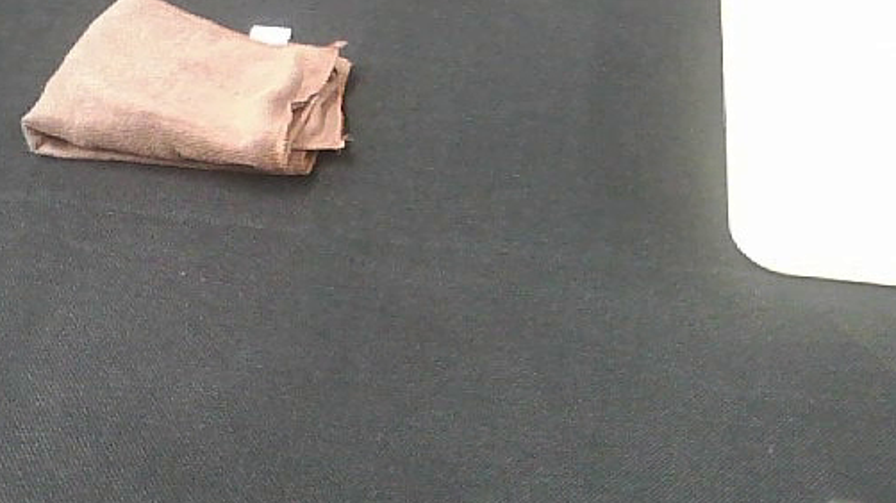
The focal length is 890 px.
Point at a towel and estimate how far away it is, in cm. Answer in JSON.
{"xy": [163, 86], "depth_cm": 52.9}
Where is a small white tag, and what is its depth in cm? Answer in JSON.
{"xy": [273, 36], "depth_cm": 60.7}
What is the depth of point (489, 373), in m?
0.437
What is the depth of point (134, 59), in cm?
54.3
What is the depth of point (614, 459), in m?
0.408
